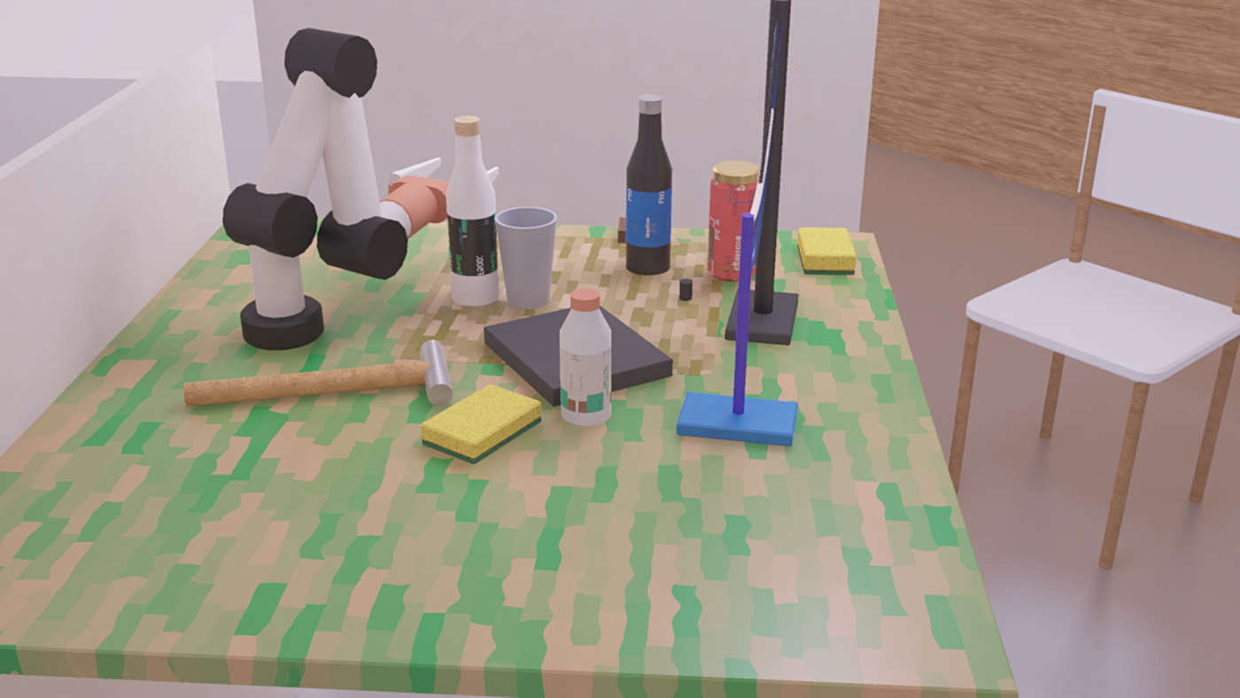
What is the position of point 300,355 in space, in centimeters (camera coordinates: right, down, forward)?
(-36.9, 0.8, 150.9)

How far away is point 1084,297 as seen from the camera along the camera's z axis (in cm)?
278.3

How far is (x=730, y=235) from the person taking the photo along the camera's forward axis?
1676 millimetres

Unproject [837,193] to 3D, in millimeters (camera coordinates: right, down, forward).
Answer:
(350, -250, 2103)

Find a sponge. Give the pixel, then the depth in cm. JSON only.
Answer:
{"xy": [481, 423], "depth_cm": 131.6}

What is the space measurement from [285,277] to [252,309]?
70 mm

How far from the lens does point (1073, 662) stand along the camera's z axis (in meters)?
2.415

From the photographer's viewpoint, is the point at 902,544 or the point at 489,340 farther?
the point at 489,340

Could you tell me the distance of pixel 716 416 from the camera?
4.430 ft

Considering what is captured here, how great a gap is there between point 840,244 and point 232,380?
0.814 meters

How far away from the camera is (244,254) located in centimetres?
178.9

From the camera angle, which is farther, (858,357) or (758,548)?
(858,357)

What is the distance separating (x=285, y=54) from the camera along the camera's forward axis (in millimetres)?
1506

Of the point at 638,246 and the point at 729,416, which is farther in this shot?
the point at 638,246

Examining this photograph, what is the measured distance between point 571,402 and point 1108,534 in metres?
1.686

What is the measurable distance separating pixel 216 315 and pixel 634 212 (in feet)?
1.774

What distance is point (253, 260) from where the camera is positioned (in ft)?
4.913

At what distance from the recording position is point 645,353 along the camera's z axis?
4.807 feet

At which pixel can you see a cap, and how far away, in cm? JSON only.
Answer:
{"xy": [685, 290], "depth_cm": 164.5}
